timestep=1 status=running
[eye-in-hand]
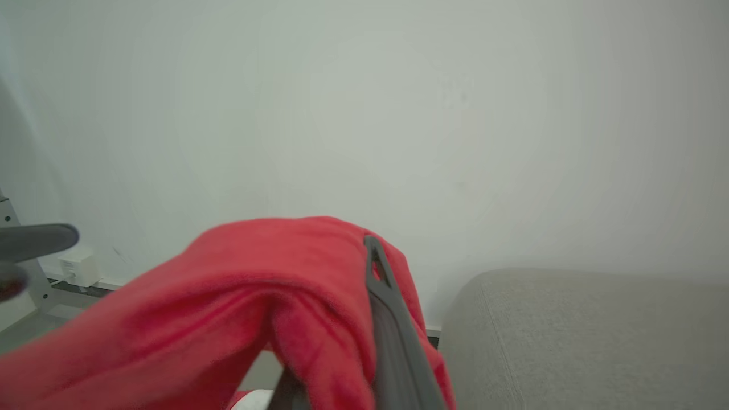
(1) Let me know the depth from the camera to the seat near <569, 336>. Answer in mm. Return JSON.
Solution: {"result_mm": 306}
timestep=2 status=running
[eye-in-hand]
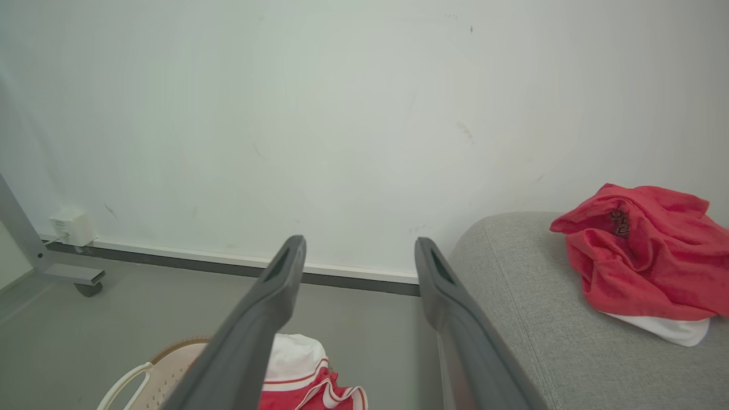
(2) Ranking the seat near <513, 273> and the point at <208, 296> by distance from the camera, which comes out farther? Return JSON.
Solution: {"result": "point at <208, 296>"}
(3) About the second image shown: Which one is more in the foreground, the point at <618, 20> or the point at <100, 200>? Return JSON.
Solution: {"result": "point at <618, 20>"}
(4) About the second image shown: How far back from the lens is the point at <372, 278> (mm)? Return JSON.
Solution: {"result_mm": 732}
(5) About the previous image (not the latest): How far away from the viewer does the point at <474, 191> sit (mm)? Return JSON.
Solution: {"result_mm": 547}
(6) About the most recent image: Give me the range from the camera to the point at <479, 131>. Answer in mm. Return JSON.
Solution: {"result_mm": 518}
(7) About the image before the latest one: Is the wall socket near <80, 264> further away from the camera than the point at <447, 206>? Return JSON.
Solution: {"result": true}
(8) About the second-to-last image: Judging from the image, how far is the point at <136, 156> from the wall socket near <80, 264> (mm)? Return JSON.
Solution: {"result_mm": 412}
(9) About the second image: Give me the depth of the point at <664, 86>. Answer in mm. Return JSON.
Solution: {"result_mm": 430}
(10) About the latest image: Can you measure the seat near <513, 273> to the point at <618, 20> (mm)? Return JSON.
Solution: {"result_mm": 443}
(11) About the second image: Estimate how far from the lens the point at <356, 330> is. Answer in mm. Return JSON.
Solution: {"result_mm": 657}
